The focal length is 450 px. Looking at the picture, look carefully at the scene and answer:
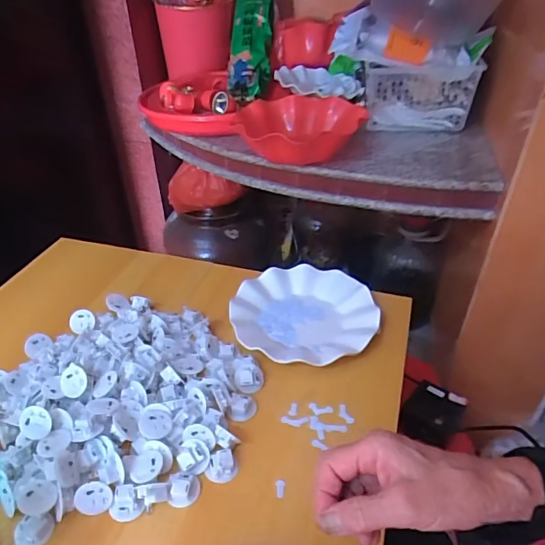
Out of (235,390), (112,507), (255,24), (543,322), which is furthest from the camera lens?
(255,24)

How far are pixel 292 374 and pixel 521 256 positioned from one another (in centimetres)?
43.3

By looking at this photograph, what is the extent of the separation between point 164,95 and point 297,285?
0.588m

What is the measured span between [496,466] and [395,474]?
0.222 feet

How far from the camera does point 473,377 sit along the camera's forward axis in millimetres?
901

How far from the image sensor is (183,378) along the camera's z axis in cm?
49.9

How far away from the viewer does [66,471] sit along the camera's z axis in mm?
391

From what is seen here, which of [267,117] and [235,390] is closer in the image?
[235,390]

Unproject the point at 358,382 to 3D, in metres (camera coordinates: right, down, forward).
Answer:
(0.094, 0.125, 0.522)

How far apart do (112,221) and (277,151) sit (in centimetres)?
77.5

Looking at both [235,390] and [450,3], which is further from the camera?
[450,3]

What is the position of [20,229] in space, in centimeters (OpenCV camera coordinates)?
(-73.8, -12.6, 125.9)

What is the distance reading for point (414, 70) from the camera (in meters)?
0.843

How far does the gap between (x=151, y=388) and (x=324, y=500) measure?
236 mm

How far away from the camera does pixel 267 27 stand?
1.027 m

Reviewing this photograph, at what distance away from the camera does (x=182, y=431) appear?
444 mm

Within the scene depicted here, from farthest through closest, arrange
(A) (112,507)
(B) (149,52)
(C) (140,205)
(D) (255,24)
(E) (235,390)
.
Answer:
(C) (140,205) → (B) (149,52) → (D) (255,24) → (E) (235,390) → (A) (112,507)

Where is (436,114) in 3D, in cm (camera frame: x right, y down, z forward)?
(29.3, -28.7, 87.6)

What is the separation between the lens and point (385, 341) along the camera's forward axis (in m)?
0.577

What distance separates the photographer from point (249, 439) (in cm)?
45.7

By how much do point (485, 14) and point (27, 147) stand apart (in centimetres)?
105.8

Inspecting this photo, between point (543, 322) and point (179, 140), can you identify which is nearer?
point (543, 322)

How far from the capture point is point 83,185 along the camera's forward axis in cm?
125.9
